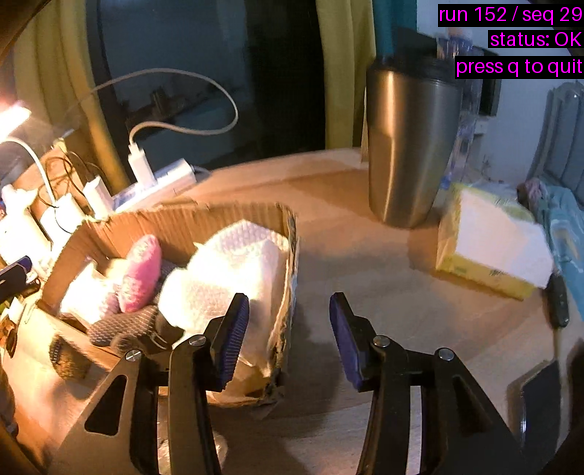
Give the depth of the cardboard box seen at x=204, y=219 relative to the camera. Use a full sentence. From where the picture was taken, the cardboard box seen at x=204, y=219 is about 0.169 meters away.
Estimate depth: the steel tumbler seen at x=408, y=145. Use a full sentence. The distance between the camera and the steel tumbler seen at x=408, y=145 comes out to 0.152 meters.
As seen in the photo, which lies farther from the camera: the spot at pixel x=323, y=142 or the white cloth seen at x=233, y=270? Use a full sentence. Between the spot at pixel x=323, y=142 and the white cloth seen at x=233, y=270, the object deeper in the scene is the spot at pixel x=323, y=142.
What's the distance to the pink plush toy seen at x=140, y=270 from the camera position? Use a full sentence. The pink plush toy seen at x=140, y=270 appears at a camera distance of 0.164 meters.
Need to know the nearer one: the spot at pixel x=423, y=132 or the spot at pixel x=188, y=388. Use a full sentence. The nearer to the camera, of the spot at pixel x=423, y=132 and the spot at pixel x=188, y=388, is the spot at pixel x=188, y=388.
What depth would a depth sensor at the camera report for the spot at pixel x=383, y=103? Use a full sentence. Looking through the camera, the spot at pixel x=383, y=103 is about 0.142 meters away.
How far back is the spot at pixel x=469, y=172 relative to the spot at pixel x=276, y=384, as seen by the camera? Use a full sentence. The spot at pixel x=469, y=172 is farther from the camera than the spot at pixel x=276, y=384 by 0.200 meters.
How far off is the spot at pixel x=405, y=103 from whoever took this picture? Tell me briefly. The spot at pixel x=405, y=103 sits 0.127 meters from the camera.
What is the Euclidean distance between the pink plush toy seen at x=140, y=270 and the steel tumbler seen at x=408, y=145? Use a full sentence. distance from the pink plush toy seen at x=140, y=270 to the steel tumbler seen at x=408, y=145 is roughly 0.248 meters
